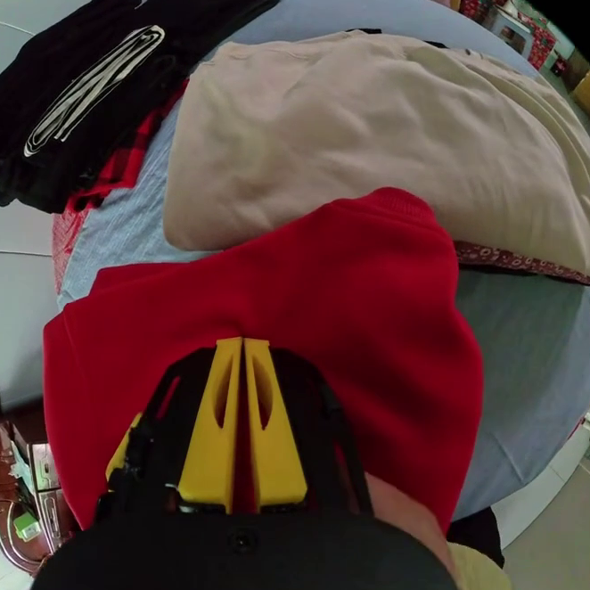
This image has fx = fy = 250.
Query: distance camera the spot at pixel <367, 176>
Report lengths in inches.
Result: 7.2
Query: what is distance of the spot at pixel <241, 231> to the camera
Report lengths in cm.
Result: 19.9
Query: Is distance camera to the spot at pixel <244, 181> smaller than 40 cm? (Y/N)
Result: Y
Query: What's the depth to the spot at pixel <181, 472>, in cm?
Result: 5.0
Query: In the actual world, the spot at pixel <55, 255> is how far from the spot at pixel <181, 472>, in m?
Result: 0.688
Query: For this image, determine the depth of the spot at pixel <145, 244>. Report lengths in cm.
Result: 34.3
